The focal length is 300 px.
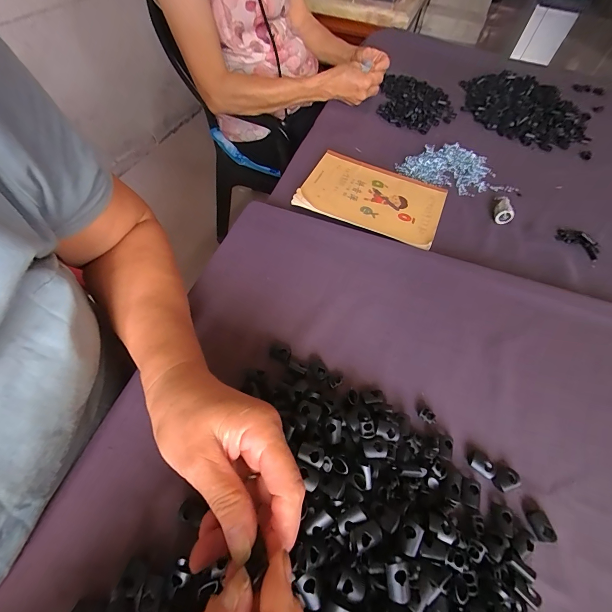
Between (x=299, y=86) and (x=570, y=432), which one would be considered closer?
(x=570, y=432)

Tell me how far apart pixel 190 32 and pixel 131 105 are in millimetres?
997

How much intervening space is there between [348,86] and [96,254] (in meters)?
0.574

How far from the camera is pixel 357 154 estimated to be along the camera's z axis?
0.561 m

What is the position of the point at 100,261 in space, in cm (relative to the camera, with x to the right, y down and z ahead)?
(-18.9, -4.1, 27.5)

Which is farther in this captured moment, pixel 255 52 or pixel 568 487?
pixel 255 52

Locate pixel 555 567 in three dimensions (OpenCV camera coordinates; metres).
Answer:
(0.190, 0.199, 0.229)

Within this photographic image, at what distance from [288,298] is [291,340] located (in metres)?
0.053

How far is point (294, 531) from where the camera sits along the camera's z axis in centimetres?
16.1

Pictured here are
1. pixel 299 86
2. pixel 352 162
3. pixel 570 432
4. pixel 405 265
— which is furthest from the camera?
pixel 299 86

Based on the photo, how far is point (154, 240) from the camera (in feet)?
0.978

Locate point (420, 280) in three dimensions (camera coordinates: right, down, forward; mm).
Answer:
(139, -32, 365)

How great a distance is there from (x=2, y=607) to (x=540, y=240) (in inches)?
27.06

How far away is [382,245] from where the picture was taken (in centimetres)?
40.5

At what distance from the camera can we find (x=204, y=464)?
0.172m

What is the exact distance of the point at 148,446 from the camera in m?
0.247

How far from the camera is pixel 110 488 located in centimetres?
23.3

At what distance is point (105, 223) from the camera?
0.263m

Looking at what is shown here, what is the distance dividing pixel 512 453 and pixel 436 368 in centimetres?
9.4

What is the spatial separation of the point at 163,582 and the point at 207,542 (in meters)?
0.058

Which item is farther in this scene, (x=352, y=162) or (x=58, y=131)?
(x=352, y=162)

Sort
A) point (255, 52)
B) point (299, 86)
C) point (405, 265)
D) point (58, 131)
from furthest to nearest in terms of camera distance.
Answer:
point (255, 52), point (299, 86), point (405, 265), point (58, 131)

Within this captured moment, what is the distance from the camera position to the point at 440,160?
0.542 metres
